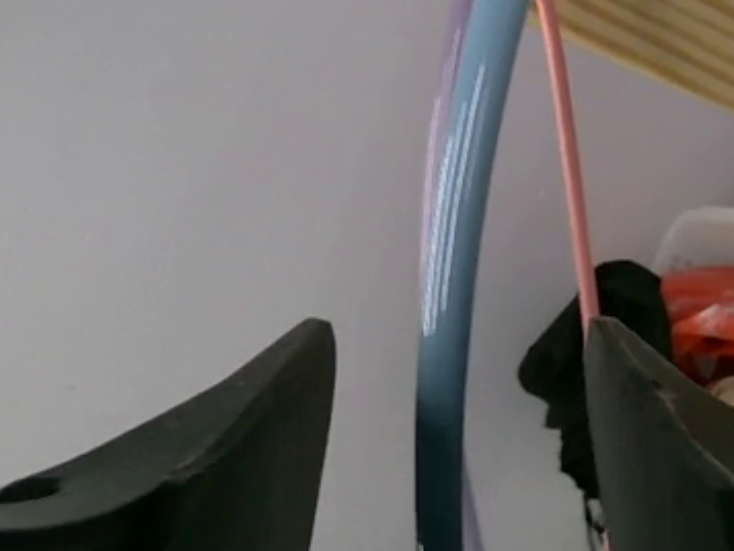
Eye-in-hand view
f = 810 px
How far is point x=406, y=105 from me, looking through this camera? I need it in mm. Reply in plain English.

About 830 millimeters from the camera.

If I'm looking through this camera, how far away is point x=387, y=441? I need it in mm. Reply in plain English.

Its depth is about 885 millimeters.

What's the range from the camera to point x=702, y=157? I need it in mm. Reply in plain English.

Its depth is about 864 millimeters.

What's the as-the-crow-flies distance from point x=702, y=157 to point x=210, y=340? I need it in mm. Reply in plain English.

Looks like 569 millimeters.

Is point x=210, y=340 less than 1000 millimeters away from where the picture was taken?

yes

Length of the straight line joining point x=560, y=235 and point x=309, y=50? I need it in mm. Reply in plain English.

The distance is about 330 millimeters.

